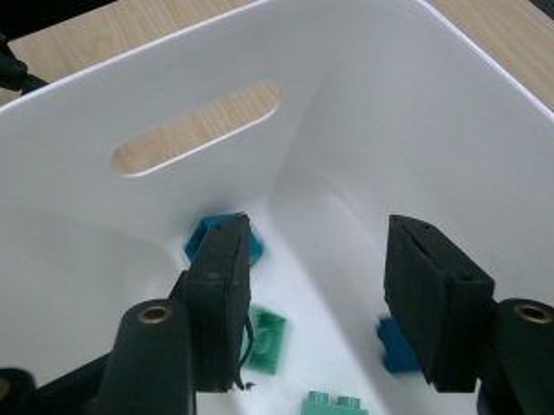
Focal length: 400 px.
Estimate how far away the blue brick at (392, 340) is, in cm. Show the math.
True size ≈ 3.2 cm
Opposite edges: (385, 317), (404, 374)
Size in the image = sqrt((404 - 385)^2 + (374 - 317)^2) = 60 px
Depth = focal length * true size / size in the image = 400 * 3.2 / 60 = 21.3 cm
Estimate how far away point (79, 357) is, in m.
0.164
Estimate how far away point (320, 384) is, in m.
0.222
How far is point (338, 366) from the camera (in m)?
0.226
